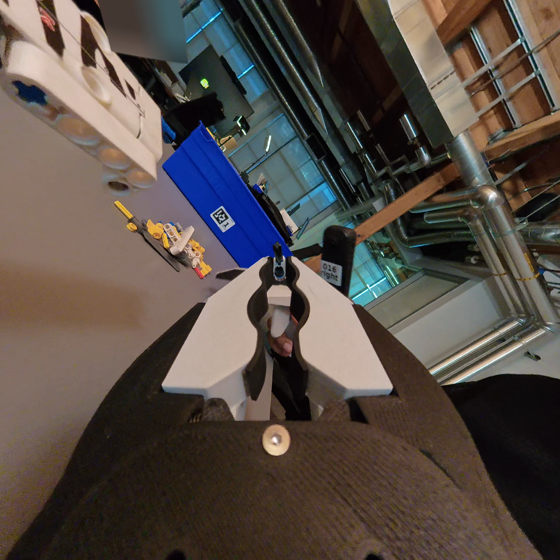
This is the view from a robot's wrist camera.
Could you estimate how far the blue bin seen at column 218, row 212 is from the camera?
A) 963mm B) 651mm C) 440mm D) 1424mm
C)

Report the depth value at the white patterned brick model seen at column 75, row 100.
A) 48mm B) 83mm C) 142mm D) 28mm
A)

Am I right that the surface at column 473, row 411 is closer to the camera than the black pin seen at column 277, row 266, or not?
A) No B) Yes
A)

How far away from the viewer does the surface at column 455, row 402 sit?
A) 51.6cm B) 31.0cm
B)

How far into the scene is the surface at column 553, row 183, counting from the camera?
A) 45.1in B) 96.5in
B)

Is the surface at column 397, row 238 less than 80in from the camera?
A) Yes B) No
B)

